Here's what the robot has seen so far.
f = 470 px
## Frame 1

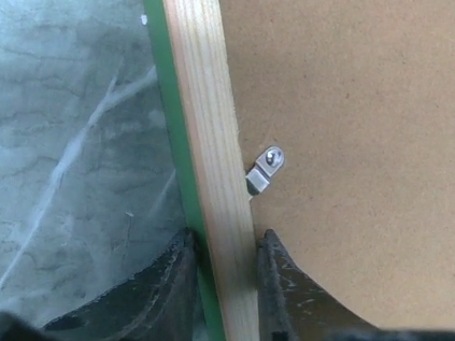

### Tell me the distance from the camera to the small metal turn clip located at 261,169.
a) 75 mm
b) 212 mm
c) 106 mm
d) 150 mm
d) 150 mm

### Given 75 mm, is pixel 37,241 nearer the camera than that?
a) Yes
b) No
b) No

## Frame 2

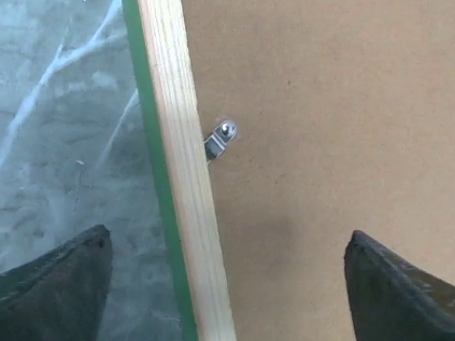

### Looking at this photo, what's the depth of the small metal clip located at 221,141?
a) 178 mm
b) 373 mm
a) 178 mm

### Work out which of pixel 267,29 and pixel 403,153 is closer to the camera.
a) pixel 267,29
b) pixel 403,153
a) pixel 267,29

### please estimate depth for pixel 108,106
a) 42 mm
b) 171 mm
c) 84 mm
b) 171 mm

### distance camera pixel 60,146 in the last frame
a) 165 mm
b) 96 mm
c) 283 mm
a) 165 mm

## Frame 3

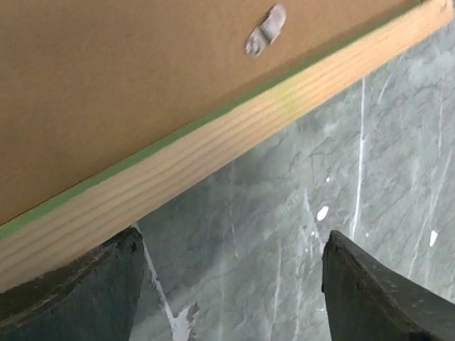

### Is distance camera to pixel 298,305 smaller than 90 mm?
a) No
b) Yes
a) No

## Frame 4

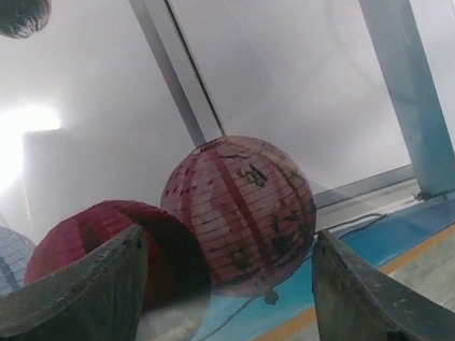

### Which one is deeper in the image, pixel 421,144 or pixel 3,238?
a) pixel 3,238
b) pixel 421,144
b) pixel 421,144

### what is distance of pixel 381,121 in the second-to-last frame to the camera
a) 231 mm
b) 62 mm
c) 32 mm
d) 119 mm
a) 231 mm

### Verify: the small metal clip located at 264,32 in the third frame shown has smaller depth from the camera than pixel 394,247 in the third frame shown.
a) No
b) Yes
b) Yes

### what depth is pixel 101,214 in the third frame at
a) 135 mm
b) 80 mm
a) 135 mm

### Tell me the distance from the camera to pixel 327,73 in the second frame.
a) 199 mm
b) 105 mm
a) 199 mm

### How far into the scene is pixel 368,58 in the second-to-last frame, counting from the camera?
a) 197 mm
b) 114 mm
a) 197 mm

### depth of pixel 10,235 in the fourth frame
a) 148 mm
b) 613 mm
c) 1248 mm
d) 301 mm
a) 148 mm

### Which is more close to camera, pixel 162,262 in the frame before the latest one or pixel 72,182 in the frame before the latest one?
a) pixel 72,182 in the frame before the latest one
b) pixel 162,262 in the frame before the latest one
a) pixel 72,182 in the frame before the latest one

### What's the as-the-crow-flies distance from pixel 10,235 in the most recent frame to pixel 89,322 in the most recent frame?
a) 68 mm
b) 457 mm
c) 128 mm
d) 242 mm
a) 68 mm

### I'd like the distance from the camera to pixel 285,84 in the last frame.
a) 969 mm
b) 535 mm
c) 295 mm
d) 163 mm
d) 163 mm

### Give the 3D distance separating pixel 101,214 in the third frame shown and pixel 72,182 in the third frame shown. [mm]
12 mm

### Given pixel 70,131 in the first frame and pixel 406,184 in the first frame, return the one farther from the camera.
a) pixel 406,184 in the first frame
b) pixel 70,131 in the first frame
a) pixel 406,184 in the first frame

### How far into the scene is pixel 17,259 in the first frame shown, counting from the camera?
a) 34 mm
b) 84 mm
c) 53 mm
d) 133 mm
d) 133 mm

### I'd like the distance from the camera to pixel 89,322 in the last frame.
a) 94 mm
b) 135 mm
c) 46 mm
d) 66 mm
a) 94 mm

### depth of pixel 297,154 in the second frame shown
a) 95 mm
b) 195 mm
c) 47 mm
b) 195 mm

